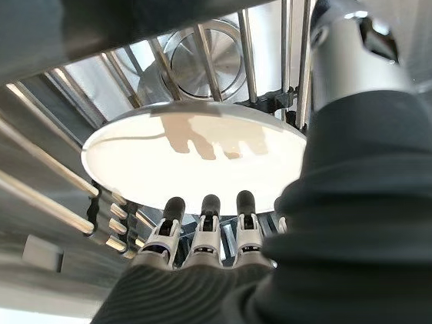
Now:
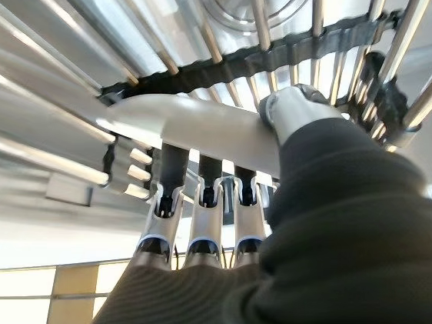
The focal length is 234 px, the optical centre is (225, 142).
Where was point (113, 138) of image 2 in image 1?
[96, 191]
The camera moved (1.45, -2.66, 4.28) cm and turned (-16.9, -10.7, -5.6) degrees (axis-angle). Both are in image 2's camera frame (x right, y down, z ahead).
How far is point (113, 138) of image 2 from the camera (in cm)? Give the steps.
Same point in image 1: (96, 191)
Lens distortion: small
Corrected for the turn = (96, 191) rotated by (16.9, 10.7, 5.6) degrees = (149, 110)
Disparity in x = 149 - 113 = 36 px
Pixels from centre = 149 - 225 = -76 px
Depth = (focal length · move right - pixels from centre · move ahead) / disparity = (234 · 1.45 - (-76) · 4.28) / 36 = (339.3 - (-325.28)) / 36 = 664.58 / 36 = 18.5 cm
